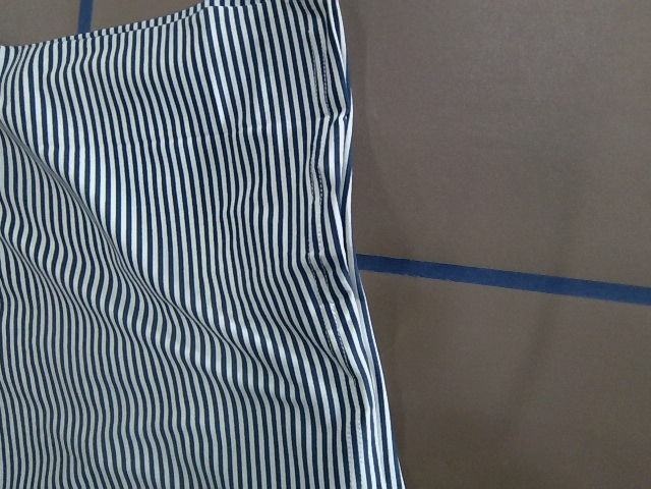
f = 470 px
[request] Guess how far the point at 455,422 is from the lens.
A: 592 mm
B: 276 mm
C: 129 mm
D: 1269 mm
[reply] B
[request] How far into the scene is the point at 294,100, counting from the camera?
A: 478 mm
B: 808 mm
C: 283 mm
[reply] C
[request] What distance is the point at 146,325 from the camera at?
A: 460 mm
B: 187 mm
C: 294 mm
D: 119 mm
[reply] C
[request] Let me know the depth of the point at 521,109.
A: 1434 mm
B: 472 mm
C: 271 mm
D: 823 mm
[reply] C
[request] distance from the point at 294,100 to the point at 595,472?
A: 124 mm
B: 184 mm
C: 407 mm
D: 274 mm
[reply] D
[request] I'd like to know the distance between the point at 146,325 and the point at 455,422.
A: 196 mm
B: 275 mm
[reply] A
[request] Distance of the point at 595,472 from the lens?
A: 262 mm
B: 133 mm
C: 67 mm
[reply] A
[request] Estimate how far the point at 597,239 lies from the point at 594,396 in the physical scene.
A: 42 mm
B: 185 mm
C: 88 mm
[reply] C
